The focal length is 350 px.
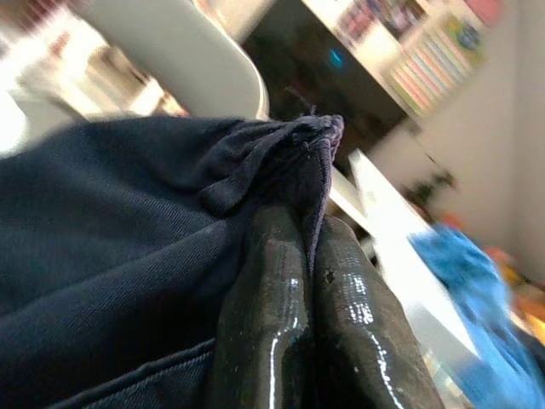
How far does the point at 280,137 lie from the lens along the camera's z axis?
9.2cm

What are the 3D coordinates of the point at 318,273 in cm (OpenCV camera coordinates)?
(0.8, 1.3, 6.5)

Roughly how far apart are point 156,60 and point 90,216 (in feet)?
2.187

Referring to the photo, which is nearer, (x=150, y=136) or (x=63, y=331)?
(x=63, y=331)

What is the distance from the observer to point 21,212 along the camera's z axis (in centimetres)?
10.4

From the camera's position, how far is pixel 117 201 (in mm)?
106

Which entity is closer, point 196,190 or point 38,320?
point 38,320

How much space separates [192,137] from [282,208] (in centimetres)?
5.0

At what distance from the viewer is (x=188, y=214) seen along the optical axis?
105 mm

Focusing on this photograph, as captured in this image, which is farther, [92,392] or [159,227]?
[159,227]

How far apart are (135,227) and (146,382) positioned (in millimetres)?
50

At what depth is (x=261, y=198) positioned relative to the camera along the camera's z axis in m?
0.098

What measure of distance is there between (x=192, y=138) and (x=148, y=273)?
53mm

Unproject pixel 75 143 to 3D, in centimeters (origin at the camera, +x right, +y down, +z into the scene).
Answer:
(-6.7, -2.0, 11.5)

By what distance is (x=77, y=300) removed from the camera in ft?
0.248

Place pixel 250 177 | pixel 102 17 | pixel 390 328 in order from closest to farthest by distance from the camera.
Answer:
pixel 390 328, pixel 250 177, pixel 102 17

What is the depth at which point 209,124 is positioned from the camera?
0.116 meters

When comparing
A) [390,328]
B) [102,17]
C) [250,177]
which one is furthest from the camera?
[102,17]

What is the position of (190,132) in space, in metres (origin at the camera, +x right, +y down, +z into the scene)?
(-0.029, -0.024, 0.116)

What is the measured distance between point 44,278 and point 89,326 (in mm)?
28

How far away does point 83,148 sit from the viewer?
4.52 inches

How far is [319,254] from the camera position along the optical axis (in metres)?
0.069

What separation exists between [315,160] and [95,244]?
67 mm
